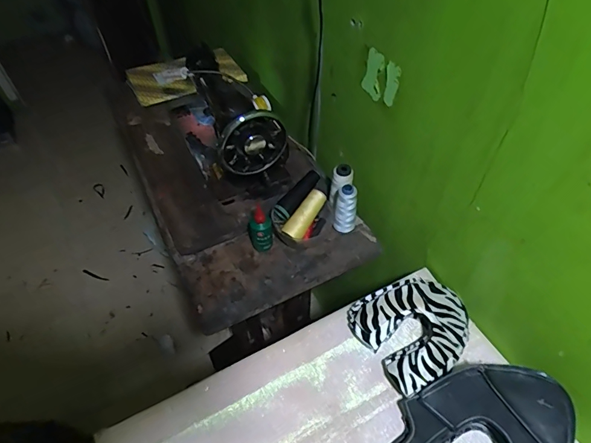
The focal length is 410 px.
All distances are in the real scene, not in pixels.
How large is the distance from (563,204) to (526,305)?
19.1 centimetres

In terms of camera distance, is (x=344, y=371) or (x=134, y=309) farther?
(x=134, y=309)

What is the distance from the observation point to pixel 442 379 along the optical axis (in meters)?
0.596

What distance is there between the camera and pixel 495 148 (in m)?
0.535

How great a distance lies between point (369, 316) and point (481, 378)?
180mm

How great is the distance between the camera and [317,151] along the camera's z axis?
1.021m

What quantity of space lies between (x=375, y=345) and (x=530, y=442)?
233 mm

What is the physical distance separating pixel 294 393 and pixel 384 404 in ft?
0.463

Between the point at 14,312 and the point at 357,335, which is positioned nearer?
the point at 357,335

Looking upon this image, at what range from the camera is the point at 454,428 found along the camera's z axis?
56.9 cm

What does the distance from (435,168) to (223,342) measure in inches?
42.32

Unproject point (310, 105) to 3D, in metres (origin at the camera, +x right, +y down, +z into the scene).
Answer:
(0.037, -0.286, 0.998)

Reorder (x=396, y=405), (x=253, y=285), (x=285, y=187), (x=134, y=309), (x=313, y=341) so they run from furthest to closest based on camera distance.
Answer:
(x=134, y=309) → (x=285, y=187) → (x=253, y=285) → (x=313, y=341) → (x=396, y=405)

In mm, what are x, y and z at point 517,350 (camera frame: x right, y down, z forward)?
(353, 206, 642)

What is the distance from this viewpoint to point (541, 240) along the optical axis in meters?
0.528

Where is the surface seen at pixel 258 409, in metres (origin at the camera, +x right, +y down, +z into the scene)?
(-0.058, 0.289, 0.627)

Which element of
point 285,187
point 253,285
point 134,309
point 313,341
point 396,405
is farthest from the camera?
point 134,309

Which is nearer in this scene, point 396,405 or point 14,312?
point 396,405

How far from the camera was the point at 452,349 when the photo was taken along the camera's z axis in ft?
2.065

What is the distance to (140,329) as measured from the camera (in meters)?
1.575

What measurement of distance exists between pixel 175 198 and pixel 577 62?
0.773m

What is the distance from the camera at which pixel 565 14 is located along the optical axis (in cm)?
40.0

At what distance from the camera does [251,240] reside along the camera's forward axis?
0.826 m
